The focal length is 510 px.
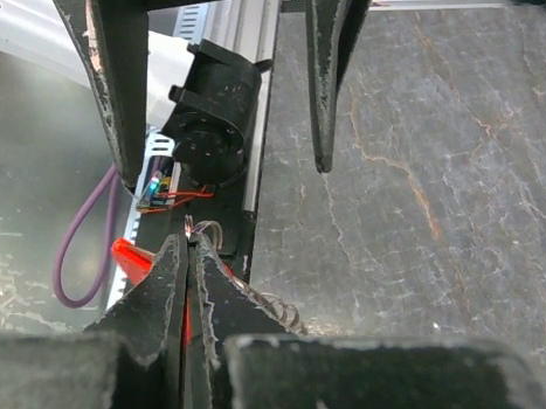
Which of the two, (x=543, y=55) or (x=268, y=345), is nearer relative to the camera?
(x=268, y=345)

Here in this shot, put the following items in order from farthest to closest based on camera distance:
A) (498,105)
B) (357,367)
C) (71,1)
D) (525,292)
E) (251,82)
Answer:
(498,105), (525,292), (251,82), (71,1), (357,367)

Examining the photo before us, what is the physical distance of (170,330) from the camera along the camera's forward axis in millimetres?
79

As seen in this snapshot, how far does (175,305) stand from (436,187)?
45.1 centimetres

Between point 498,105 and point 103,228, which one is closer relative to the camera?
point 103,228

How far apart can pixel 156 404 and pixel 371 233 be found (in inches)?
17.87

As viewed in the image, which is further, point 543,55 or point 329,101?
point 543,55

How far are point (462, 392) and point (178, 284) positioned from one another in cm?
7.5

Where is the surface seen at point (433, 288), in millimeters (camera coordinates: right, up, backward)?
(135, -72, -465)

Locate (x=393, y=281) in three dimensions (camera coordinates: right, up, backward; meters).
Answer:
(0.103, -0.067, -0.470)

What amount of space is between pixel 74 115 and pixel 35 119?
0.162ft

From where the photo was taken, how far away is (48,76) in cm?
60.2

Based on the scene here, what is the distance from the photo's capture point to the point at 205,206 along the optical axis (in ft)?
1.65

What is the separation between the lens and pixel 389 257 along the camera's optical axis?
0.48m

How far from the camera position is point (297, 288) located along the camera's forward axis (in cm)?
47.0

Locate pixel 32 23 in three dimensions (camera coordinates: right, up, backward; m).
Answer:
(-0.180, 0.136, -0.352)

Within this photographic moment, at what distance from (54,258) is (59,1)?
0.40 meters

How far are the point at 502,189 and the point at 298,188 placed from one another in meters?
0.18

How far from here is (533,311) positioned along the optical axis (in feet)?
1.49

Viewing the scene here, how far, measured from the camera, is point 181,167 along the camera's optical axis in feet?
1.66

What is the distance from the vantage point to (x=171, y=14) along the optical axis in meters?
0.64

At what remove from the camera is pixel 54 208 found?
51.6 centimetres

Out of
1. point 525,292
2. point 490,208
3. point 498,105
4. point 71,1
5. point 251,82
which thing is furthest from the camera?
point 498,105
